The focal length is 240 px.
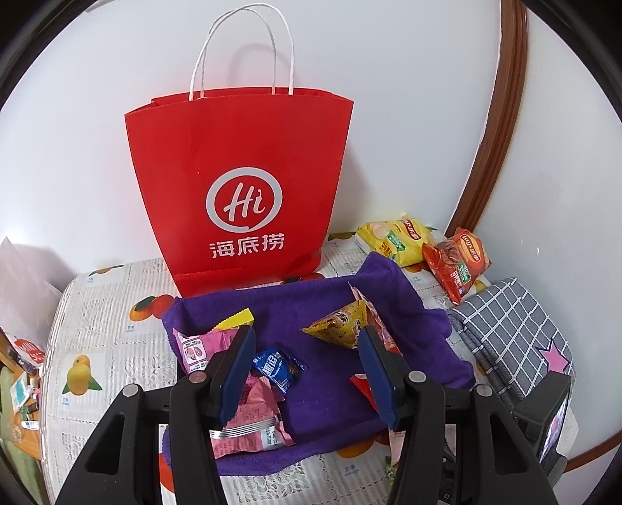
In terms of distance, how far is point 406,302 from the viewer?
1.085ft

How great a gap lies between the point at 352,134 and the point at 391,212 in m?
0.218

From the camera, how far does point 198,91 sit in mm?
211

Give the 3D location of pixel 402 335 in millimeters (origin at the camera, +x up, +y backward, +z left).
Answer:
(-92, -308, -134)

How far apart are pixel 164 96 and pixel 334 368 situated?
42.3cm

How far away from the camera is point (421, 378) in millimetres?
72

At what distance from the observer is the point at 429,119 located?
0.360m

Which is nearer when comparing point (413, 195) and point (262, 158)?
point (262, 158)

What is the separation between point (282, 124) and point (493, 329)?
421mm

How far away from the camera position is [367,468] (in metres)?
0.184

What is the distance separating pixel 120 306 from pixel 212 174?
0.272m

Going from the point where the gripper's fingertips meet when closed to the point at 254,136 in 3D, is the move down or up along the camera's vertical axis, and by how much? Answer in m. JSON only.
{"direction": "up", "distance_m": 0.161}

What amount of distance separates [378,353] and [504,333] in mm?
376

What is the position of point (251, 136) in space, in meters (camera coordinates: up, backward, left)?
(0.125, -0.194, 0.052)

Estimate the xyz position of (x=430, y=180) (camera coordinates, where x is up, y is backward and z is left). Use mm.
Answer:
(211, -477, -288)

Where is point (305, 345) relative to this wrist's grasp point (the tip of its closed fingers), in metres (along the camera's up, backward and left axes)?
(-0.061, -0.163, 0.002)

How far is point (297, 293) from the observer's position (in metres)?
0.326

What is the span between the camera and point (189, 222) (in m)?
0.240

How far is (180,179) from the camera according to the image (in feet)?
0.655

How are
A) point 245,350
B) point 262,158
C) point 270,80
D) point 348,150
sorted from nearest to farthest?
point 245,350 → point 262,158 → point 270,80 → point 348,150

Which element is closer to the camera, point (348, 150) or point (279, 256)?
point (279, 256)

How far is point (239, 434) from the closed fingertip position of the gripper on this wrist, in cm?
12.7

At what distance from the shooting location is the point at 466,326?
305 millimetres

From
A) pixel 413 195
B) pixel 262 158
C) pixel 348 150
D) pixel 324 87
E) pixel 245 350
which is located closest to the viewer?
pixel 245 350

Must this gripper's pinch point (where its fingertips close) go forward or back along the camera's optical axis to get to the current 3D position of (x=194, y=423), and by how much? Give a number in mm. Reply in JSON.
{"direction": "back", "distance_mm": 78}

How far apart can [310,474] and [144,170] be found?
0.347m

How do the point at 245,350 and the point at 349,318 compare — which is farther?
the point at 349,318
